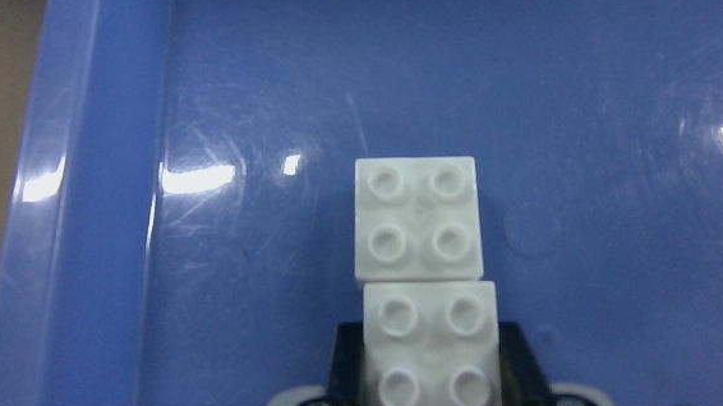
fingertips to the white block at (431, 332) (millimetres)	27
